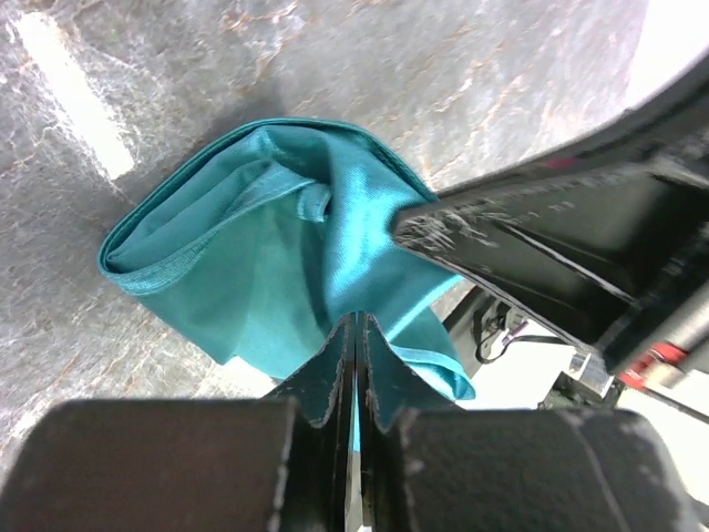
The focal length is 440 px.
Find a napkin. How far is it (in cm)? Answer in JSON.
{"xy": [243, 245], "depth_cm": 16.1}
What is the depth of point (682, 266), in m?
0.122
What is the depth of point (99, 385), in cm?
14.9
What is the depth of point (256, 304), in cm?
17.2
